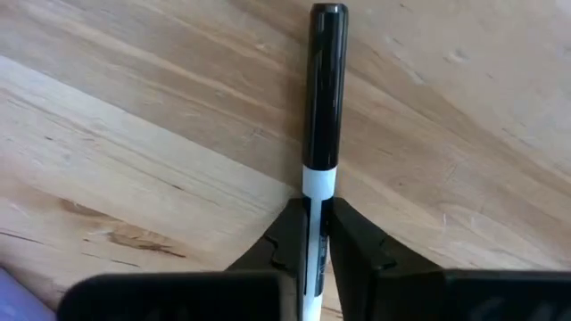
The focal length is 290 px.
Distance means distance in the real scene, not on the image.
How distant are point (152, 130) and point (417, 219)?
3.95 inches

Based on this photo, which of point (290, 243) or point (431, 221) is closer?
point (290, 243)

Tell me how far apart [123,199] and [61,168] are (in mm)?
22

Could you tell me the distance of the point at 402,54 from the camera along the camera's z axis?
8.4 centimetres

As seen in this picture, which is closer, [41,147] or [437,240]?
[41,147]

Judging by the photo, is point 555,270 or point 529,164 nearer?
point 529,164

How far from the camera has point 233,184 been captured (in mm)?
102

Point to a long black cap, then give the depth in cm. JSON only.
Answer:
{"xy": [326, 107], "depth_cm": 8.3}

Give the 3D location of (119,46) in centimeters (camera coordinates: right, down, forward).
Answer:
(-4.8, -3.2, 8.1)

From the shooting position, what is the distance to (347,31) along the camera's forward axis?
79mm

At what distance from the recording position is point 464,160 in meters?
0.10

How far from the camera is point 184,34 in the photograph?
0.262 feet

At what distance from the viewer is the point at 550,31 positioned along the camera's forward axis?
3.22 inches

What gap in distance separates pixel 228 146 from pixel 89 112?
44 millimetres

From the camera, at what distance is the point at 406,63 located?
0.09 m

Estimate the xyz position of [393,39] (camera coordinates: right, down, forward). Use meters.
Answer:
(0.029, -0.034, 0.082)

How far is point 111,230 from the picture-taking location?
11.0 centimetres

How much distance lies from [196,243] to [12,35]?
8.5 centimetres
